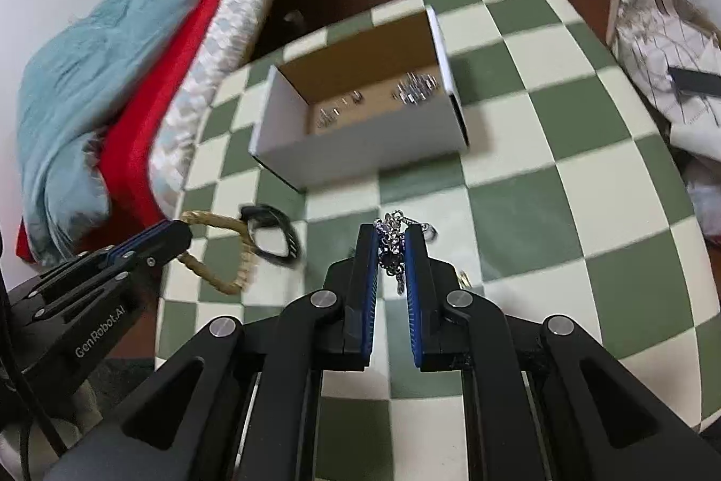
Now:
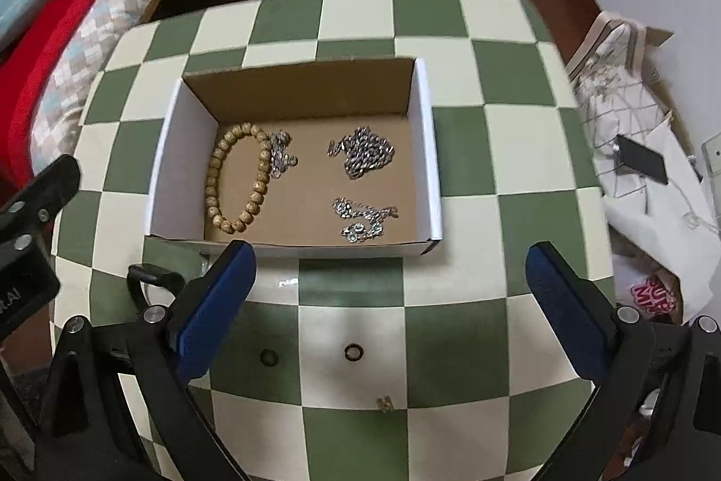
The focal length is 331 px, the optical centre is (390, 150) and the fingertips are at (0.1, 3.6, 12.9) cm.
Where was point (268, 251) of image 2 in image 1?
[350, 164]
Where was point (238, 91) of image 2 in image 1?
[318, 71]
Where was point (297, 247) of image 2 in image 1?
[368, 136]
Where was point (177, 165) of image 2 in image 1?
[278, 125]
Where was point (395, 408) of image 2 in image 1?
[471, 284]
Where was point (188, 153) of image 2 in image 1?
[286, 123]
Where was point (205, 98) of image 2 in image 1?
[295, 82]
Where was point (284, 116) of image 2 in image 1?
[355, 86]
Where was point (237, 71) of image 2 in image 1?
[314, 52]
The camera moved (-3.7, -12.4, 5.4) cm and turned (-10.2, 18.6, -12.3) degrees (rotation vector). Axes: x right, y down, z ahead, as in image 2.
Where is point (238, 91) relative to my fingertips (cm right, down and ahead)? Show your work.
Match in image 1: (318, 71)
Lens distortion: large, but it mostly cancels out here
Without the rotation = (318, 71) rotated by (10.2, -18.6, 12.3) degrees = (214, -40)
Disparity in y = -40 - 91 = -131 px
Pixels from centre = -40 - 150 = -190 px
Depth = (focal length * move down - pixels from centre * move ahead) / disparity = (331 * (-12.4) - (-190) * 5.4) / (-131) = (-4104.4 - (-1026)) / (-131) = -3078.4 / (-131) = 23.5 cm
Right of the camera ≈ -11.9 cm
Down from the camera ≈ -4.6 cm
From the fingertips = (right, down, depth) - fingertips = (-11.9, -4.6, 23.5) - (0.1, 3.6, 12.9) = (-12.0, -8.2, 10.6) cm
Between the fingers? no
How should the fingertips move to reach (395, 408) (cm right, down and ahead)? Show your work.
Match in image 1: (471, 284)
Lens distortion: too large to triangulate
Depth ≈ 18.1 cm
Right of the camera ≈ 0.3 cm
Down from the camera ≈ 18.3 cm
From the fingertips = (right, down, depth) - fingertips = (0.3, 18.3, 18.1) - (0.1, 3.6, 12.9) = (0.2, 14.7, 5.2) cm
Between the fingers? no
